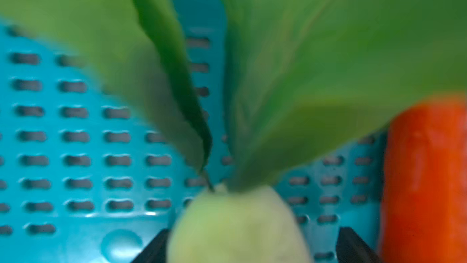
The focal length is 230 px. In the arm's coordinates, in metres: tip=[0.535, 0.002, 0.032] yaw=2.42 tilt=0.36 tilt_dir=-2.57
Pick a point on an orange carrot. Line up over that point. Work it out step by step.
Orange carrot: pixel (429, 244)
Where the gripper would land: (252, 223)
Gap right in the picture ≈ 0.063 m
Gap up in the picture ≈ 0.006 m (measured parallel to the ground, though from here the point appears below the landing spot)
Picture right, in the arm's axes = (cos(yaw), sin(yaw)) = (cos(2.42), sin(2.42)) = (-0.751, 0.661)
Picture up, in the arm's axes = (-sin(yaw), cos(yaw)) = (-0.661, -0.751)
Move = gap right × picture right + gap up × picture up = 0.063 × (-0.751, 0.661) + 0.006 × (-0.661, -0.751) = (-0.051, 0.037) m
Target = tip + move = (0.535, 0.002) + (-0.051, 0.037) = (0.484, 0.039) m
Distance to move = √((-0.051)² + 0.037²) = 0.063 m
Lined up to begin with (within 0.02 m)? 0.063 ≥ 0.02, so no
